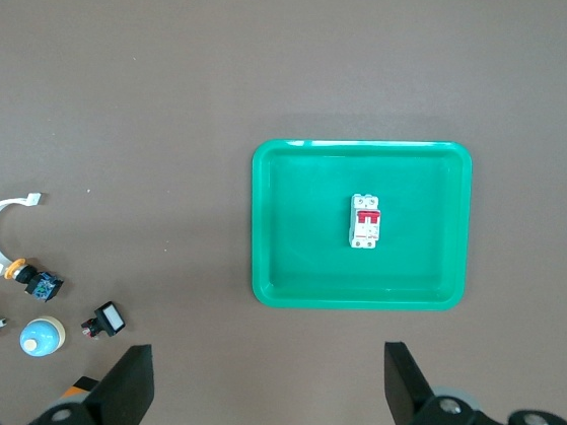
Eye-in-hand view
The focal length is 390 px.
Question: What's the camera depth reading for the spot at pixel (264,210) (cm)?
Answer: Approximately 62.0 cm.

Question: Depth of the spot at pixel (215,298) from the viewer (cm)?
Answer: Approximately 66.1 cm.

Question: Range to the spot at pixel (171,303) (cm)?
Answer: Approximately 66.7 cm.

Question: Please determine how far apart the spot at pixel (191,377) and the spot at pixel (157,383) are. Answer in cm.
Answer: Approximately 6.1 cm.

